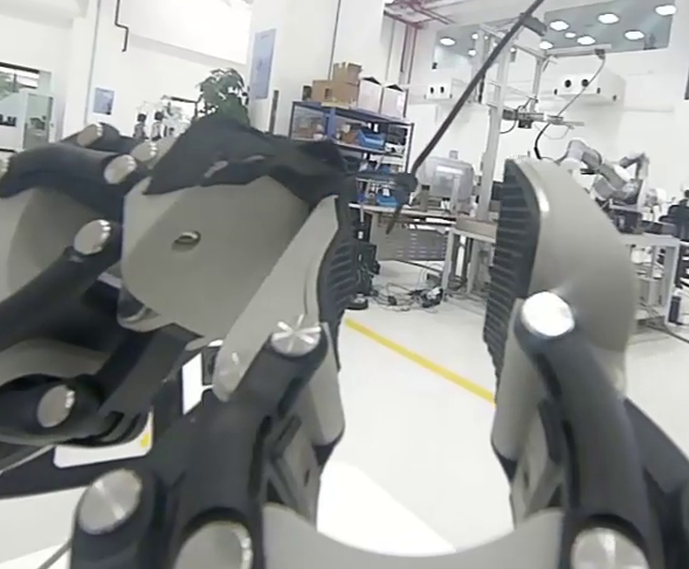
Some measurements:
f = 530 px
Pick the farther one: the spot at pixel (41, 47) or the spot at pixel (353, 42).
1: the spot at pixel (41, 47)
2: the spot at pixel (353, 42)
1
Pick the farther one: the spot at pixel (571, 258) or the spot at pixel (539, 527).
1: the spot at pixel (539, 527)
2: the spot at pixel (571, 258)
2
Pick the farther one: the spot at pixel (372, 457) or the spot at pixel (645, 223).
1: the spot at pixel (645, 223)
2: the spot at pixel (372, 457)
1
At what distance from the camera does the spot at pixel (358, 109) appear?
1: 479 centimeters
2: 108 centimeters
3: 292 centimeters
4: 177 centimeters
1
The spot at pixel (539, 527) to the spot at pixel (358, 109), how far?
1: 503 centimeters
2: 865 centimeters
1
